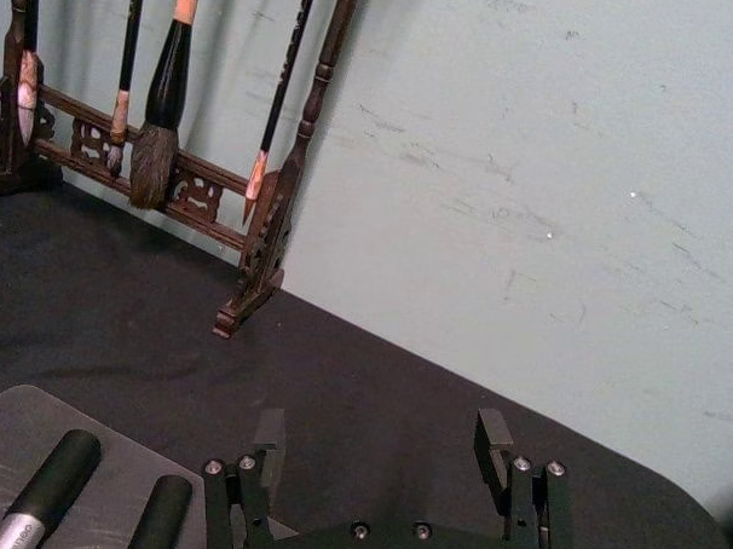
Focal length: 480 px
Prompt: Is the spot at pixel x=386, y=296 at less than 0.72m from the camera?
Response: yes

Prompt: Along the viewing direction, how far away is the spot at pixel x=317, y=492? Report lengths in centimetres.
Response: roughly 27.4cm

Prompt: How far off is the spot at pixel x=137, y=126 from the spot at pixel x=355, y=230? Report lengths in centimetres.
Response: roughly 22.9cm

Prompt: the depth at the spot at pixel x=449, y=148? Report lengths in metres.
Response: roughly 0.367m

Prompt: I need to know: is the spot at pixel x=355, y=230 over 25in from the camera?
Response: no

